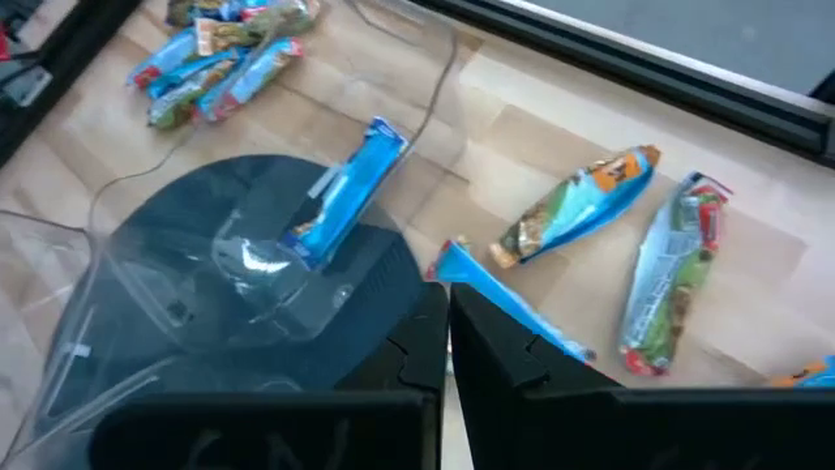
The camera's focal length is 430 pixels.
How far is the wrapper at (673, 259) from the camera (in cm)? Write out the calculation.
Real span ≈ 12.9 cm
Opposite edges: (629, 370), (707, 177)
Span in the image = √((707 - 629)² + (370 - 177)²) = 208 px
Distance = focal length · real span / span in the image = 430 · 12.9 / 208 = 26.7 cm
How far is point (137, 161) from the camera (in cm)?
45.8
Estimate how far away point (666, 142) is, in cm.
30.4
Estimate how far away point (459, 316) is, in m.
0.089
